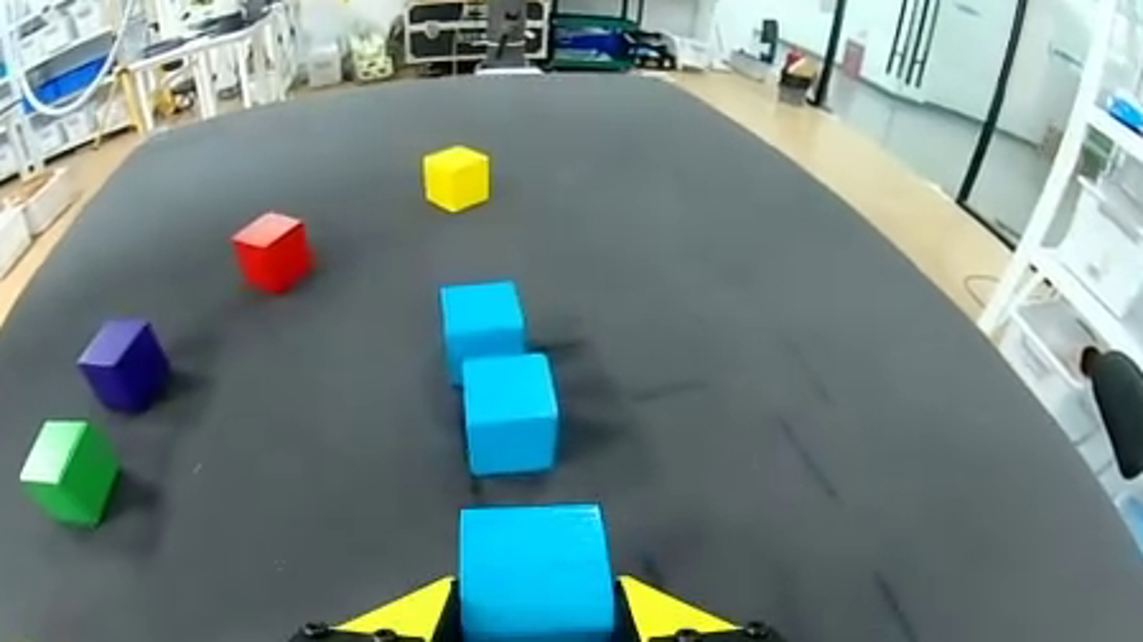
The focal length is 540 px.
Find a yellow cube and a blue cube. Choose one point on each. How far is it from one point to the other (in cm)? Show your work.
Yellow cube: at (456, 171), depth: about 30.3 cm
Blue cube: at (535, 571), depth: about 9.9 cm
Gap in the image plane: about 17.6 cm
Depth gap = 30.3 - 9.9 = 20.4 cm
Total distance = sqrt(gap in the image plane^2 + depth gap^2) = sqrt(17.6^2 + 20.4^2) = 26.9 cm
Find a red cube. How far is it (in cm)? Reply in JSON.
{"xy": [271, 248], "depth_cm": 23.9}
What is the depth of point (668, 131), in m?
0.458
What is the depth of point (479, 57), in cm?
309.5
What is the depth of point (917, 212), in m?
2.356
